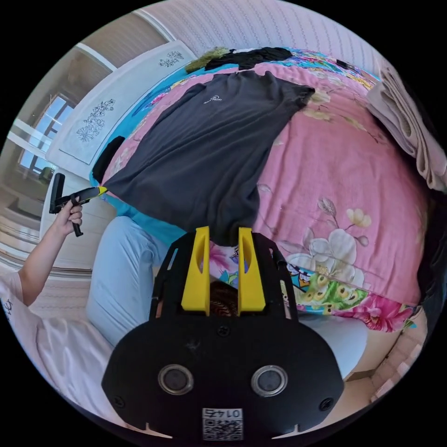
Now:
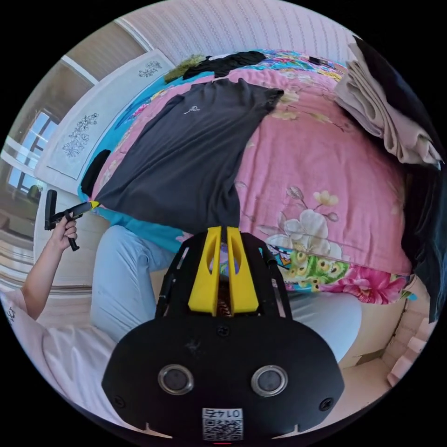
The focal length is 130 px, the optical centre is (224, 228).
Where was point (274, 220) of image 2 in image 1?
[299, 236]
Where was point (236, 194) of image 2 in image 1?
[257, 198]
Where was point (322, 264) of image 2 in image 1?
[342, 290]
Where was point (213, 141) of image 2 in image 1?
[235, 134]
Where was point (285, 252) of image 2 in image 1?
[305, 273]
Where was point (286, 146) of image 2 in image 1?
[319, 149]
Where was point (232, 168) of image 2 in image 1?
[256, 168]
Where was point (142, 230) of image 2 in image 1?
[148, 226]
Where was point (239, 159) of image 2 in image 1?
[265, 158]
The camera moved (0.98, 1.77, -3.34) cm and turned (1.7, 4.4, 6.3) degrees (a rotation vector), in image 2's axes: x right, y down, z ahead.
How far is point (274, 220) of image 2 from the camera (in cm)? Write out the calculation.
In image 1: (299, 236)
Lens distortion: too large to triangulate
Depth by eye ≈ 19.4 cm
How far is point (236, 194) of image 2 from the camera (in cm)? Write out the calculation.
In image 1: (257, 198)
Lens distortion: small
Without the rotation = (257, 198) rotated by (-1.7, -4.4, -6.3) degrees = (243, 200)
Parallax in x = 243 - 236 = 7 px, too small to triangulate
Depth by eye ≈ 21.5 cm
